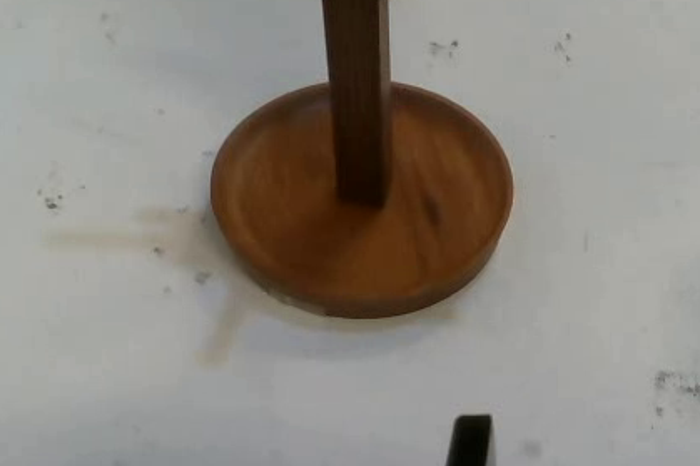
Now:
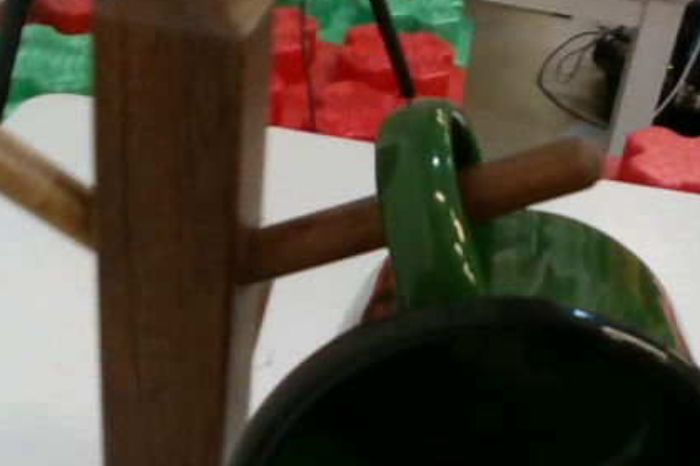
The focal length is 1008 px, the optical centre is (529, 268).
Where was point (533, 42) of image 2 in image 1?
out of view
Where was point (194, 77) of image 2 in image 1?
out of view
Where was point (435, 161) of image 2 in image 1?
out of view
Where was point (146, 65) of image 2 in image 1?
out of view
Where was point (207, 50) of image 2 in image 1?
out of view
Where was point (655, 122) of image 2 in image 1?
out of view
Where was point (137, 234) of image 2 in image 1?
out of view
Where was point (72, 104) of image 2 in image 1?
out of view
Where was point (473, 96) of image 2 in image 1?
out of view
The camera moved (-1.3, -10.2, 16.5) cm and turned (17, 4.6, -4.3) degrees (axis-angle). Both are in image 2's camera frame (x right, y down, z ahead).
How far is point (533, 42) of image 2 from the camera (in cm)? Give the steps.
Match in image 1: out of view, so can't triangulate
Depth by eye ≈ 263.2 cm
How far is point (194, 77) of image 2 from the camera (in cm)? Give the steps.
Match in image 1: out of view, so can't triangulate
Depth by eye ≈ 14.7 cm
